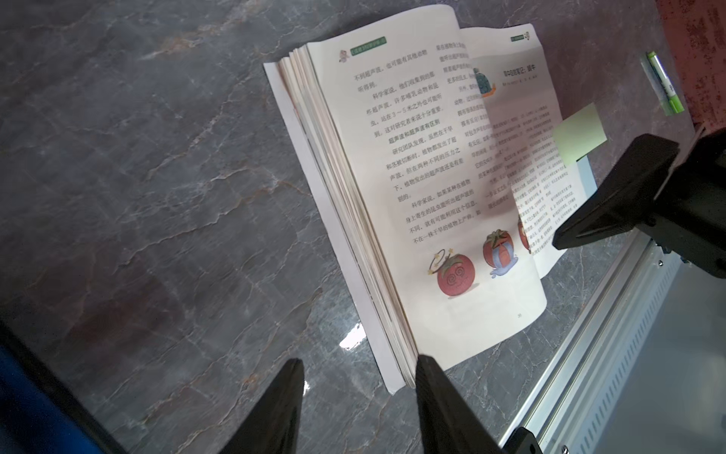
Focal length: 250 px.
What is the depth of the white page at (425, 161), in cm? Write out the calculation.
True size ≈ 28.1 cm
Edge pixels: (377, 22), (489, 346)
Apparent size = √((489 - 377)² + (346 - 22)²) = 343 px
Distance from the camera = focal length · true size / apparent size = 250 · 28.1 / 343 = 20.5 cm
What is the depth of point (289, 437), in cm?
8.0
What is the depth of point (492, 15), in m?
0.30
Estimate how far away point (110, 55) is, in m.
0.15
